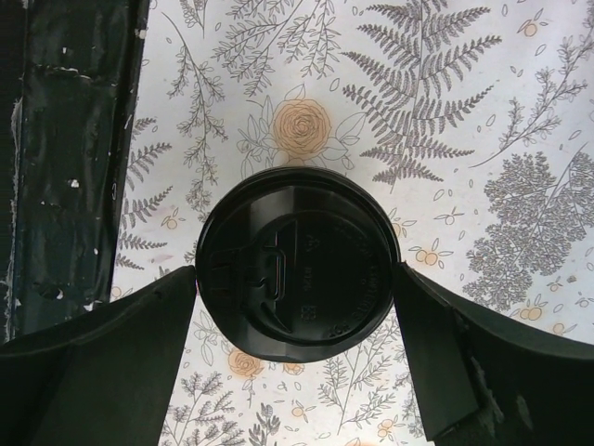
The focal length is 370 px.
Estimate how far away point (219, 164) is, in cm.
25.7
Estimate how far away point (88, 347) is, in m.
0.074
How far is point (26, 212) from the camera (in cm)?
26.9
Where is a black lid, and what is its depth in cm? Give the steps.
Position in the image: (298, 253)
Opposite edges: (196, 264), (393, 264)
Size in the image = 393 - 196 = 197 px
Real size ~ 8.1 cm
Distance = focal length * real size / size in the image = 370 * 8.1 / 197 = 15.2 cm
